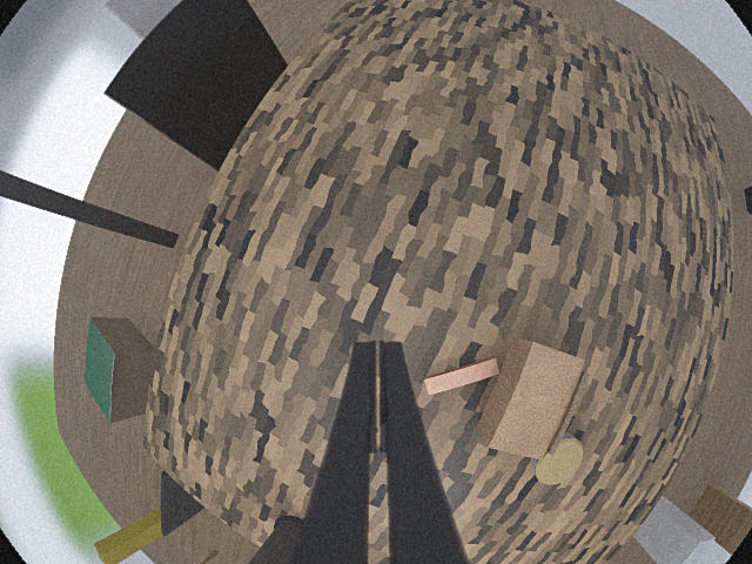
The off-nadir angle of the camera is 12°.
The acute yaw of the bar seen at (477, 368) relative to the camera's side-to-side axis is 16°.
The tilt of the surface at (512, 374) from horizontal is 90°.
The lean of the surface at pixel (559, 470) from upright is 90°.
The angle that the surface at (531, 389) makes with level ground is 0°.
